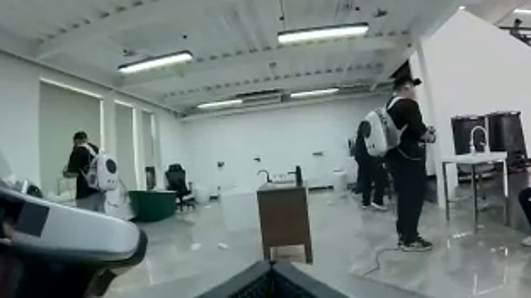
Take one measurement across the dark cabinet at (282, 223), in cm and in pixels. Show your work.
Real size ≈ 43.6 cm
Endpoints: (261, 225), (308, 221)
Size in pixels = √((308 - 261)² + (225 - 221)²) = 47 px
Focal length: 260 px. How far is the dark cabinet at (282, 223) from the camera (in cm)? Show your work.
Depth = focal length × real size / size in pixels = 260 × 43.6 / 47 = 241.2 cm
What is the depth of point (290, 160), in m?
4.987
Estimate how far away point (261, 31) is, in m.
3.593
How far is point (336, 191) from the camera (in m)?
4.838
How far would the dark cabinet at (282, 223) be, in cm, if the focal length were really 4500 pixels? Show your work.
Depth = focal length × real size / size in pixels = 4500 × 43.6 / 47 = 4174.5 cm
